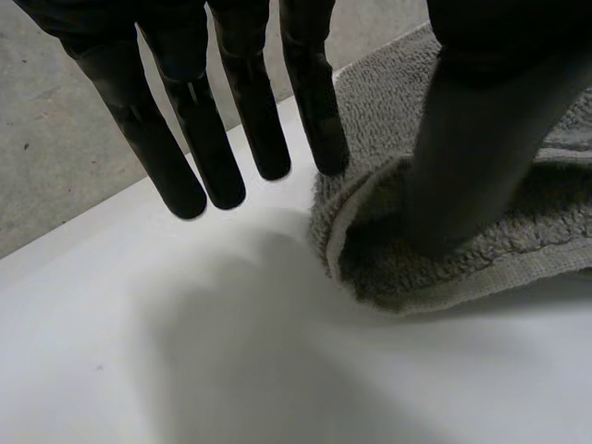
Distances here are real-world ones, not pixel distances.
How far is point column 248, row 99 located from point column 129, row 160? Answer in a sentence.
As the crow flies, point column 248, row 99 to point column 129, row 160 is 42.1 cm.
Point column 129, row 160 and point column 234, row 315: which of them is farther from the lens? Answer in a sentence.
Between point column 129, row 160 and point column 234, row 315, the greater distance from the camera belongs to point column 129, row 160.
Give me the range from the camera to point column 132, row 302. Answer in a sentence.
Seen from the camera, point column 132, row 302 lies at a depth of 20.8 cm.
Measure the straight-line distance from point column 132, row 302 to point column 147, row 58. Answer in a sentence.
A string stretched from point column 132, row 302 to point column 147, row 58 would measure 40.7 cm.
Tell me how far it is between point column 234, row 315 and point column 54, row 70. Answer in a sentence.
The vector from point column 234, row 315 to point column 54, row 70 has a length of 43.9 cm.
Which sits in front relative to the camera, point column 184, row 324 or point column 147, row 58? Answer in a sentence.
Between point column 184, row 324 and point column 147, row 58, the lens is nearest to point column 184, row 324.
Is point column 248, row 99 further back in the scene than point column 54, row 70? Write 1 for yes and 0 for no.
0
